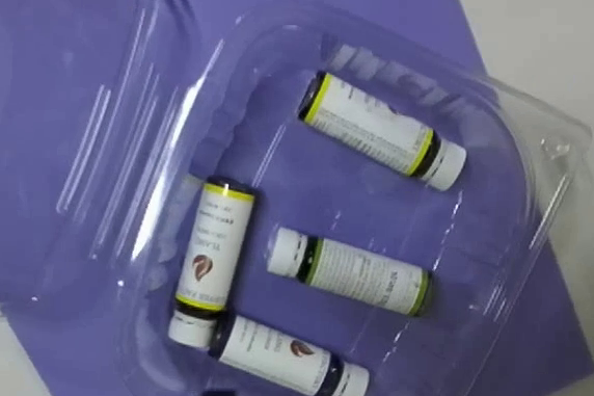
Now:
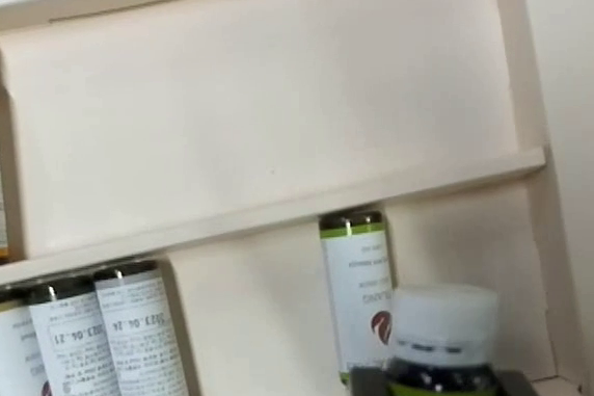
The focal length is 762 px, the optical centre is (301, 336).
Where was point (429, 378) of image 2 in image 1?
moved
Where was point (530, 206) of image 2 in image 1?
out of view
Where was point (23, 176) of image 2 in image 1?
out of view
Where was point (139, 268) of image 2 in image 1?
out of view
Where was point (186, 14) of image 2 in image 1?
out of view
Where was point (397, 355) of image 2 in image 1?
moved
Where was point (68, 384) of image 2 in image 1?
out of view
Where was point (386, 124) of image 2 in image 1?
out of view
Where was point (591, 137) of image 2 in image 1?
out of view
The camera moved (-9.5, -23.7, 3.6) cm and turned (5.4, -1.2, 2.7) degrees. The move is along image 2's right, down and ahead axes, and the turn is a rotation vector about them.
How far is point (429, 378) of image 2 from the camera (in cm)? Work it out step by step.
Same point in image 1: it moved, so can't triangulate
Estimated depth ≈ 15.8 cm
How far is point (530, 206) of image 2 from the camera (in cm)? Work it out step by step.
Same point in image 1: out of view, so can't triangulate
Estimated depth ≈ 29.4 cm
